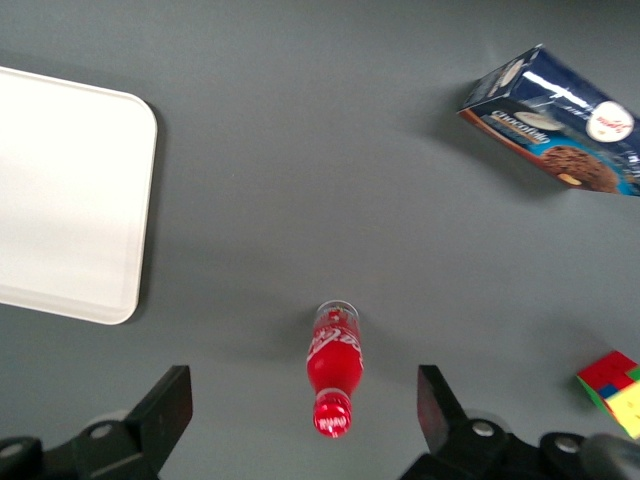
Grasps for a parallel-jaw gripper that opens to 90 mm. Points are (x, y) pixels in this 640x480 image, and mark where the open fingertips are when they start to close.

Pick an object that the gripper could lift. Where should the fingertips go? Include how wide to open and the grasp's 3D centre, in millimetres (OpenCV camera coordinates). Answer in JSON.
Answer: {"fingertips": [[287, 398], [373, 380]], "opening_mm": 72, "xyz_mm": [4, 121, 312]}

